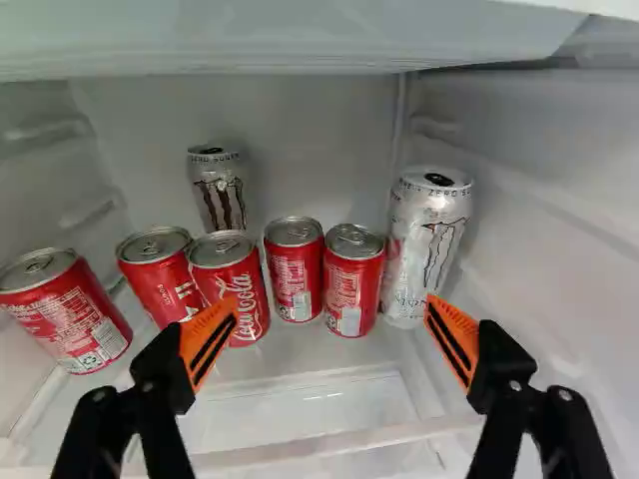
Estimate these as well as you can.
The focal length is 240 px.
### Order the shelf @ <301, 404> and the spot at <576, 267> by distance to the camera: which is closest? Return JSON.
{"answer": "spot at <576, 267>"}

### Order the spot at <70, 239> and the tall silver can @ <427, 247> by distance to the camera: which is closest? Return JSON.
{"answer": "tall silver can @ <427, 247>"}

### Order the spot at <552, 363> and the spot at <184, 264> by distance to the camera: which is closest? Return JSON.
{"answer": "spot at <552, 363>"}

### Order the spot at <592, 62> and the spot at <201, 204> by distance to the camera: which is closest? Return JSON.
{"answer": "spot at <592, 62>"}

